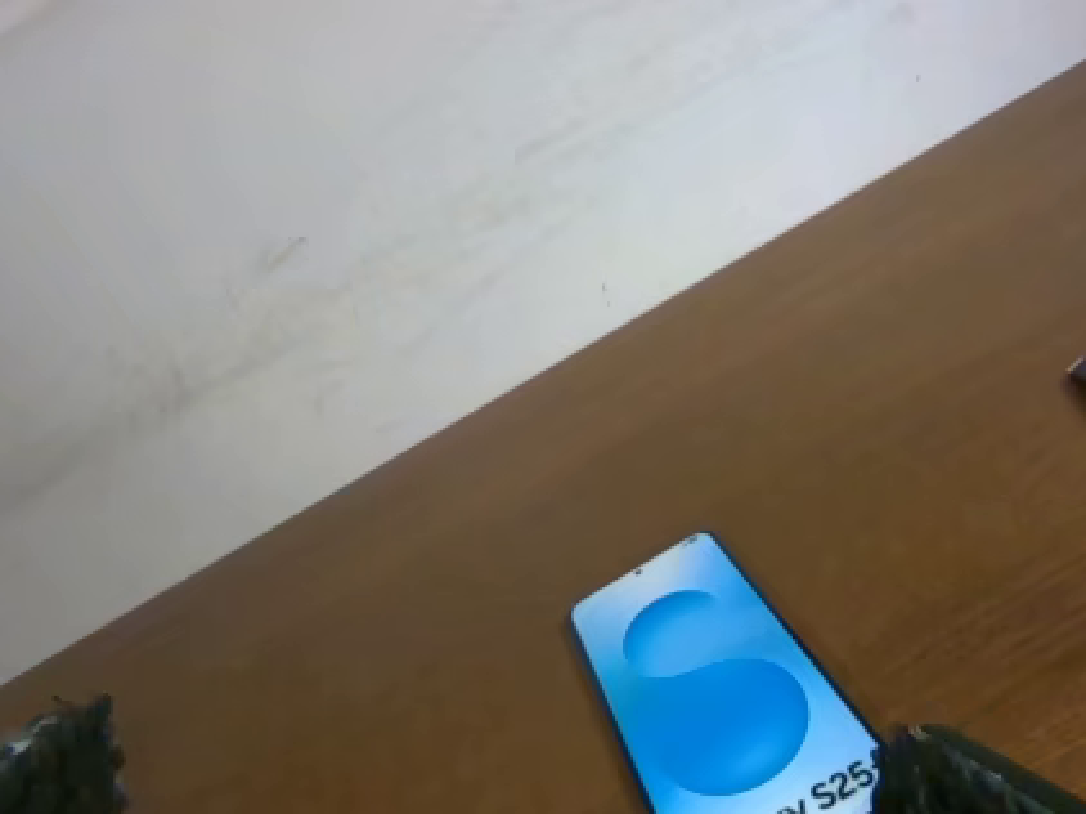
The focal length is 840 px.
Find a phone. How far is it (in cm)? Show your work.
Location: (747, 735)
Endpoints: (631, 765), (818, 667)
Span in the image = sqrt((818 - 631)**2 + (765 - 667)**2) = 211 px
Actual span ~ 7.5 cm
Distance from the camera = focal length * actual span / span in the image = 840 * 7.5 / 211 = 29.9 cm
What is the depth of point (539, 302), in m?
0.62
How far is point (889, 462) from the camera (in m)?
0.36
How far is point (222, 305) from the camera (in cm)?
58.1
